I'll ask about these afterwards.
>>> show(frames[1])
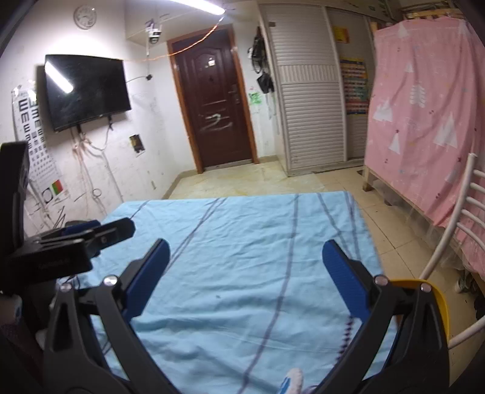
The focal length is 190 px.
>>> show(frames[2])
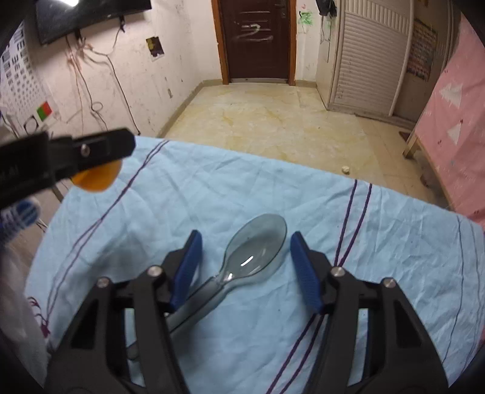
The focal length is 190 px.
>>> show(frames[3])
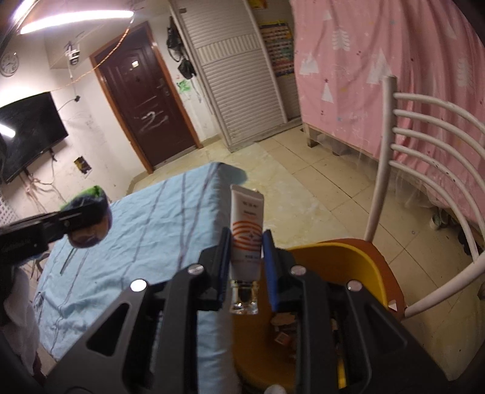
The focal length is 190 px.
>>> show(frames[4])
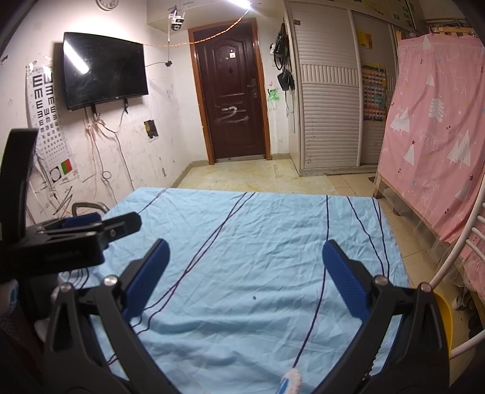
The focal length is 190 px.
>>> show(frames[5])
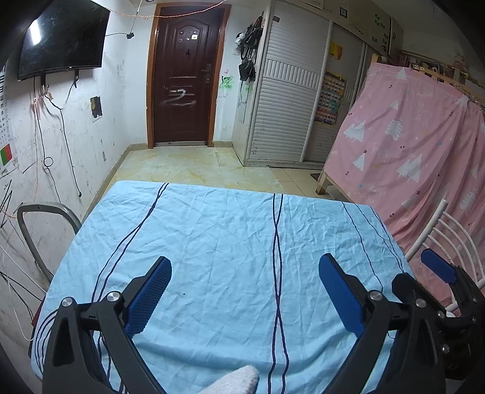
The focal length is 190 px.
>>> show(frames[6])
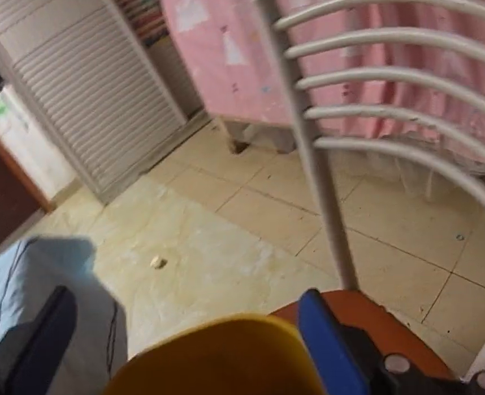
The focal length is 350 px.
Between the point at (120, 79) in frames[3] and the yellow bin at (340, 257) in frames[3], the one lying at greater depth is the point at (120, 79) in frames[3].
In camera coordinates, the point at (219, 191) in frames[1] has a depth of 2.1 m.
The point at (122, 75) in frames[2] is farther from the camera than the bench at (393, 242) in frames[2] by 0.7 m.
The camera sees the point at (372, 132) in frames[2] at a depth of 1.4 m.
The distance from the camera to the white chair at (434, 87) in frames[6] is 0.2 m.
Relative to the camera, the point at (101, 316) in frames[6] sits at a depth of 0.4 m.
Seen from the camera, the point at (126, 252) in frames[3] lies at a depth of 0.2 m.
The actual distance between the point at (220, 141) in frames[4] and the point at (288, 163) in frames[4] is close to 1.0 m.
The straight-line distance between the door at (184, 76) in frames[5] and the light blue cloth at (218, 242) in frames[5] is 2.4 m.
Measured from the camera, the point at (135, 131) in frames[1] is 1.6 m away.
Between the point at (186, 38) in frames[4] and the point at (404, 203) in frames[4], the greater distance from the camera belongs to the point at (186, 38) in frames[4].
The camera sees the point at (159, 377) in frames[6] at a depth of 0.3 m.
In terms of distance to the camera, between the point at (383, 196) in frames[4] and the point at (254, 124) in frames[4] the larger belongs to the point at (254, 124) in frames[4].
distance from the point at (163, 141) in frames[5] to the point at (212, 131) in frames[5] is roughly 0.7 m
